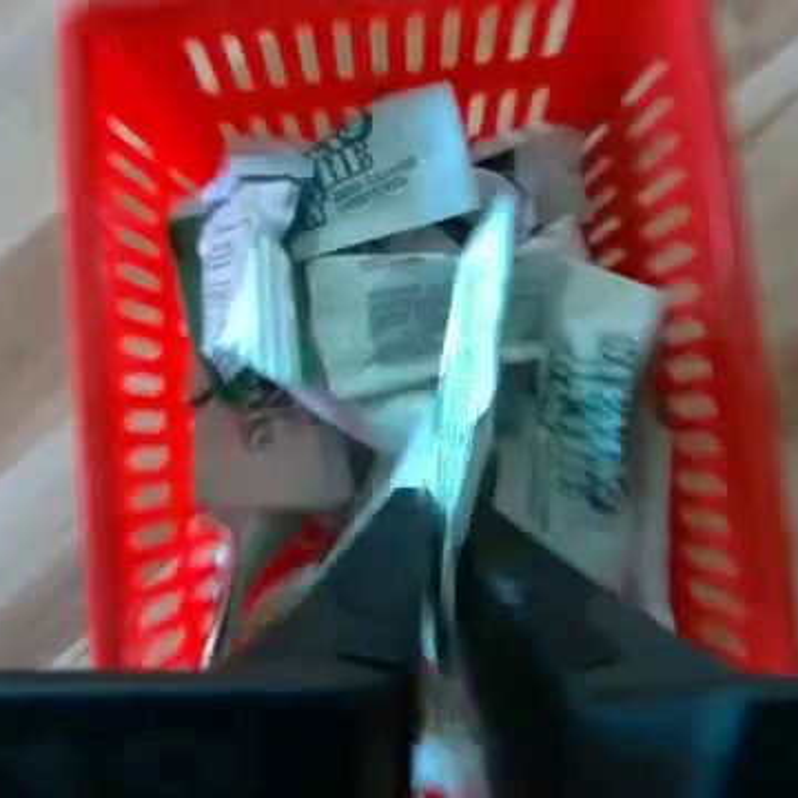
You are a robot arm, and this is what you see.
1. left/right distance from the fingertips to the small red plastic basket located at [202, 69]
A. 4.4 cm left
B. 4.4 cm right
A
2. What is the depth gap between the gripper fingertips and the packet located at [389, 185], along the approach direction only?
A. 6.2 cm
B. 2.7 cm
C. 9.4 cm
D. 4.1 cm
D
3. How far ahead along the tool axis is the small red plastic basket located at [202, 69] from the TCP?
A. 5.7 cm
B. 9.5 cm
A
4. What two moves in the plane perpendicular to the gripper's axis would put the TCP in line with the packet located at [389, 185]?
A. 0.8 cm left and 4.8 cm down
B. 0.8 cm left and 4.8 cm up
B
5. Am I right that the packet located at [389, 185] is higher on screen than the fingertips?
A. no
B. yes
B
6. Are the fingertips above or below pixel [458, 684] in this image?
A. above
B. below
A
